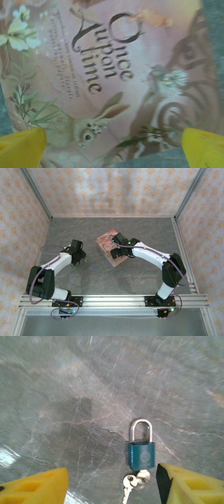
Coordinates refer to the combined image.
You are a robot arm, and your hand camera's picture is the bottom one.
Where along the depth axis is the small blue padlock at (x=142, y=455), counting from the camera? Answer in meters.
about 0.127 m
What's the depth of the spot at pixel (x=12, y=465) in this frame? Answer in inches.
about 4.4 in
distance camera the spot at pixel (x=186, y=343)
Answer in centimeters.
about 13.9 cm
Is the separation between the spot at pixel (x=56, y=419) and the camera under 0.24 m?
yes
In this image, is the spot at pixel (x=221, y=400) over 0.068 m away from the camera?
yes
